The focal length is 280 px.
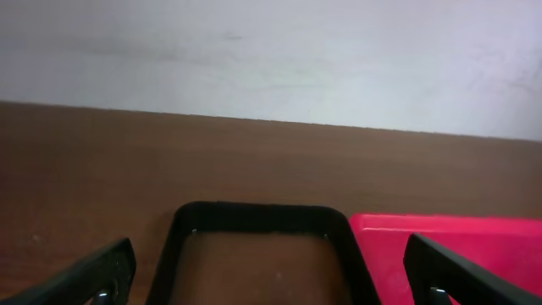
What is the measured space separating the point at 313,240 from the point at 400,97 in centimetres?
44.3

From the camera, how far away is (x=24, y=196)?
336 millimetres

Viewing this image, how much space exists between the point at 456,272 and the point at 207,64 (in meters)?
0.56

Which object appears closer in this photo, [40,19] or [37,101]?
[40,19]

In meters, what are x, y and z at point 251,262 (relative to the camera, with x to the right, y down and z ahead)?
(-0.022, 0.115, 0.289)

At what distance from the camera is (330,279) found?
282mm

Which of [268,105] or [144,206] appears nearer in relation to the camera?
[144,206]

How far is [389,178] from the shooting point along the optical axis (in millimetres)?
471

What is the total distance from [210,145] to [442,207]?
39.4cm

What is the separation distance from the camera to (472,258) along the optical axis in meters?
0.33

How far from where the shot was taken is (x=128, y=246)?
0.09 metres

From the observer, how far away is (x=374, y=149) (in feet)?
1.83

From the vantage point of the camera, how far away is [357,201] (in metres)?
0.41

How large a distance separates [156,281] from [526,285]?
39.1 centimetres

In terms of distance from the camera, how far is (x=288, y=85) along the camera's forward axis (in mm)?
588

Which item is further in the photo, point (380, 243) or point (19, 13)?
point (19, 13)

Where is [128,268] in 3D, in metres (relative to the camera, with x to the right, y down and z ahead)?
(-0.048, 0.039, 0.091)

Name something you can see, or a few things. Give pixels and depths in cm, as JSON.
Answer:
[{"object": "red tray", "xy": [457, 234], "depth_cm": 36.5}]
